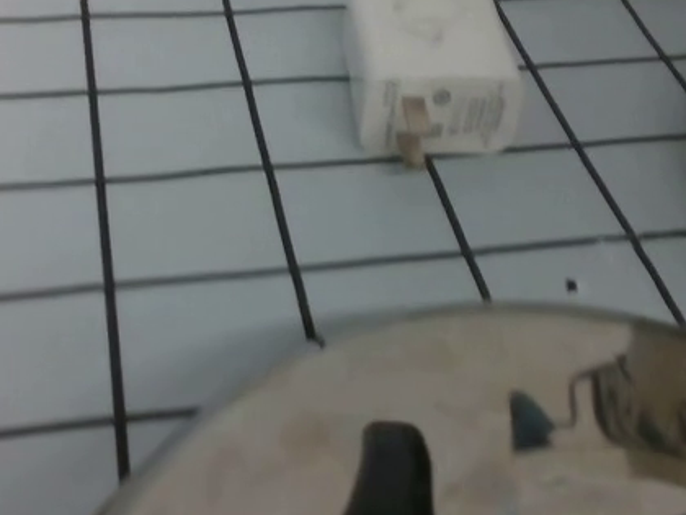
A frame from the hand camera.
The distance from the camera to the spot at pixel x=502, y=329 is 8.2 inches.
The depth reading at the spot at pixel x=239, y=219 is 10.8 inches.
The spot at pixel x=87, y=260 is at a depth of 10.1 inches.
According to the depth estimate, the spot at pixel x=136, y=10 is 13.9 inches from the camera.
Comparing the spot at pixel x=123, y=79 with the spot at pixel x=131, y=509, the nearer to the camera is the spot at pixel x=131, y=509.
